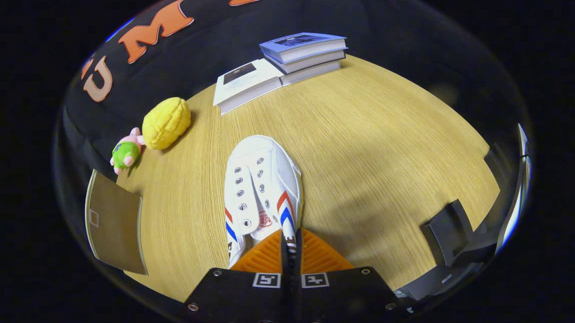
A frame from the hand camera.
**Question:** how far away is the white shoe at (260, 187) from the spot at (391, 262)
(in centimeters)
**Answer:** 16.2 centimeters

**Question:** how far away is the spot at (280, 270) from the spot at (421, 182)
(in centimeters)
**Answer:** 17.7 centimeters

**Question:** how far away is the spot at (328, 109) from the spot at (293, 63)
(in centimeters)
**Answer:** 14.5 centimeters

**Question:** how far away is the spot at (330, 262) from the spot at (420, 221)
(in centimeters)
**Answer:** 11.7 centimeters

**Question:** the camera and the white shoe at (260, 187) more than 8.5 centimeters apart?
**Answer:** yes

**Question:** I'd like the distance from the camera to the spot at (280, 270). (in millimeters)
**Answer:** 78 millimeters

